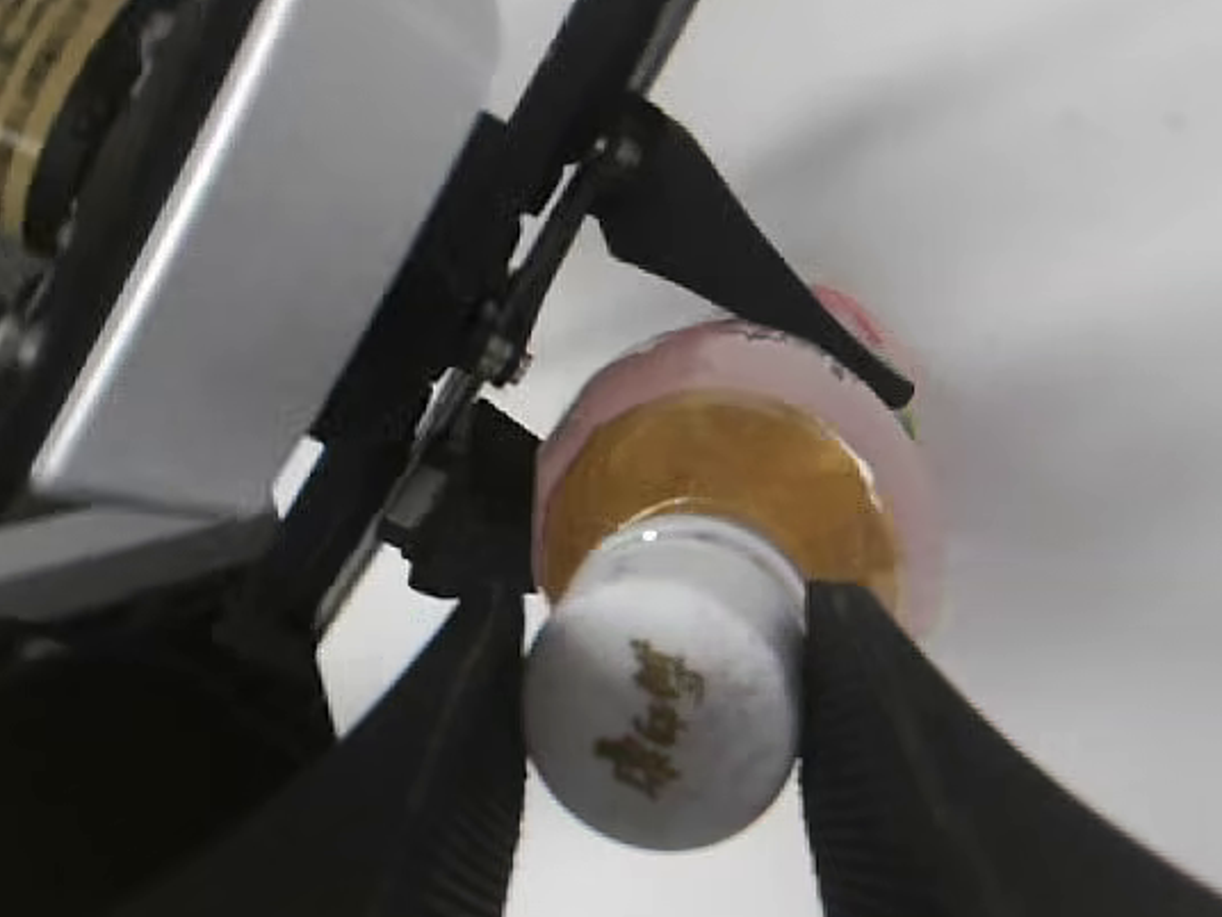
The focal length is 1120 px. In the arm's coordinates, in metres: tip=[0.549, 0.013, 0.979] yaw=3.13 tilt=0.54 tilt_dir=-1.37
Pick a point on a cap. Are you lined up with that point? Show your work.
Cap: at (662, 683)
Spot straight below the gripper: (669, 670)
Offset right in the picture ≈ 0.000 m
Offset up in the picture ≈ -0.001 m
Picture right, in the arm's axes = (cos(yaw), sin(yaw)) = (cos(3.13), sin(3.13)) = (-1.000, 0.012)
Picture up, in the arm's axes = (-sin(yaw), cos(yaw)) = (-0.012, -1.000)
Move = offset right × picture right + offset up × picture up = 0.000 × (-1.000, 0.012) + (-0.001) × (-0.012, -1.000) = (0.000, 0.001) m
New position = tip + move = (0.549, 0.013) + (0.000, 0.001) = (0.549, 0.014) m
Distance to move = √(0.000² + 0.001²) = 0.001 m
Lined up (within 0.02 m)? 0.001 < 0.02, so yes
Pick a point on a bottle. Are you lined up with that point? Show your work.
Bottle: at (723, 471)
Spot straight below the gripper: (669, 670)
Offset right in the picture ≈ 0.005 m
Offset up in the picture ≈ 0.024 m
Picture right, in the arm's axes = (cos(yaw), sin(yaw)) = (cos(3.13), sin(3.13)) = (-1.000, 0.012)
Picture up, in the arm's axes = (-sin(yaw), cos(yaw)) = (-0.012, -1.000)
Move = offset right × picture right + offset up × picture up = 0.005 × (-1.000, 0.012) + 0.024 × (-0.012, -1.000) = (-0.005, -0.024) m
New position = tip + move = (0.549, 0.013) + (-0.005, -0.024) = (0.544, -0.011) m
Distance to move = √((-0.005)² + (-0.024)²) = 0.025 m
Lined up (within 0.02 m)? 0.025 ≥ 0.02, so no
